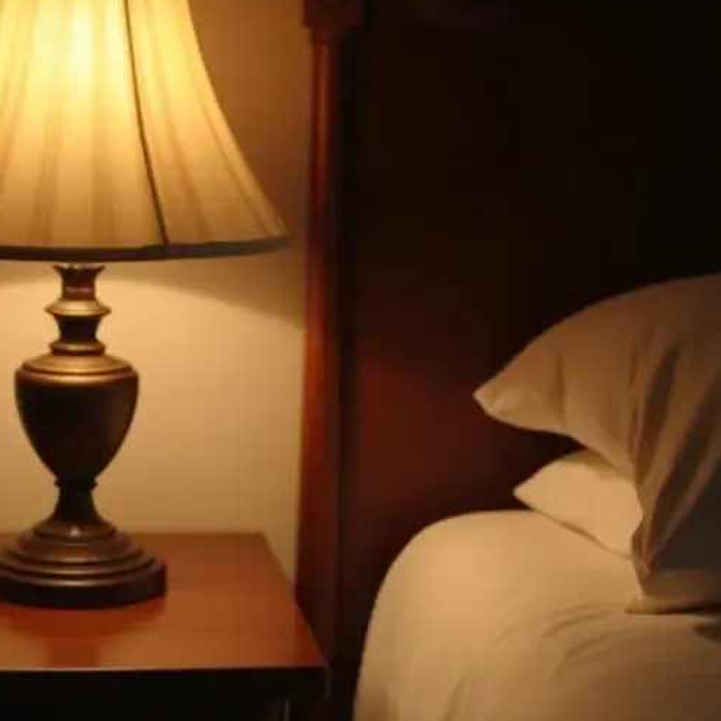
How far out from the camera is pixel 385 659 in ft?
5.07

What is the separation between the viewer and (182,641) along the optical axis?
1328 mm

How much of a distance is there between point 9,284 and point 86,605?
381 millimetres

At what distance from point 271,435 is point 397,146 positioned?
12.4 inches

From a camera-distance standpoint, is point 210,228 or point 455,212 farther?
point 455,212

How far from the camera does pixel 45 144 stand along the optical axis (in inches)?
50.6

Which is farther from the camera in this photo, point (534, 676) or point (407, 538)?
point (407, 538)

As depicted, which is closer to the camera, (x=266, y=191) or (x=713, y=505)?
(x=713, y=505)

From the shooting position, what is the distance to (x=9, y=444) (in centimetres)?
166

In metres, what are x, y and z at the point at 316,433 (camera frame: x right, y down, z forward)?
(-0.04, 0.07, 1.64)

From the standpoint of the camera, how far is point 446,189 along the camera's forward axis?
1618mm

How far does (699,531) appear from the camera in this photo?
50.2 inches

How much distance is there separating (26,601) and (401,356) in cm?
45

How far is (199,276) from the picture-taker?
1656 millimetres

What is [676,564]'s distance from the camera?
4.18 feet

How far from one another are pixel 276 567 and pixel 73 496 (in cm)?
22

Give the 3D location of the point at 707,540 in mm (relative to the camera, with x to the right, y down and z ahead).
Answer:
(254, 132, 1273)

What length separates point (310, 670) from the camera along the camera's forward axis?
1287 millimetres

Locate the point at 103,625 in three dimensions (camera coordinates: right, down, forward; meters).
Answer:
(-0.21, 0.21, 1.36)

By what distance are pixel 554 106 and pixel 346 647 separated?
0.56m

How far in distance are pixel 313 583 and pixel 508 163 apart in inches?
17.6
